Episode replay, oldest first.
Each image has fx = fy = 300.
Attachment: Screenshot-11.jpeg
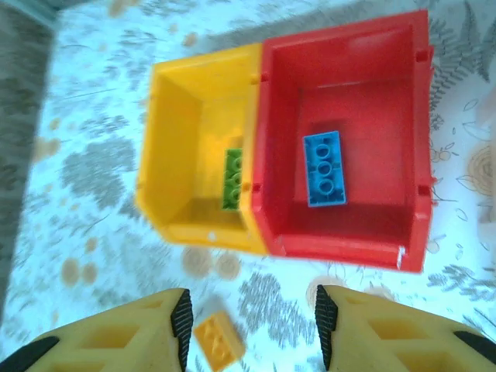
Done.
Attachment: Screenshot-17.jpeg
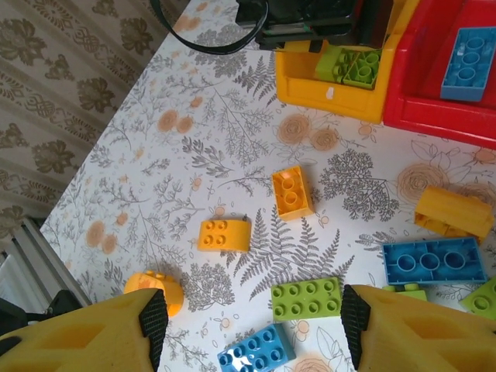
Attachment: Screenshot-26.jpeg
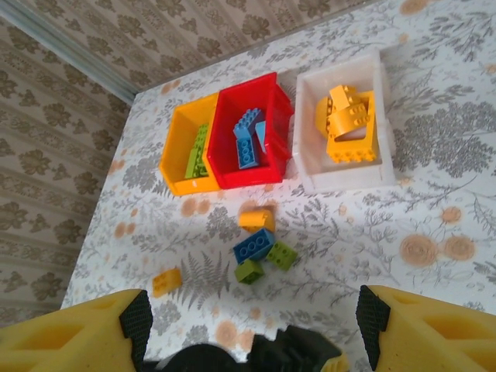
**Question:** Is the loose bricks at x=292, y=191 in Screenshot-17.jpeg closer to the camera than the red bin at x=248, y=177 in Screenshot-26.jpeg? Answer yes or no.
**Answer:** yes

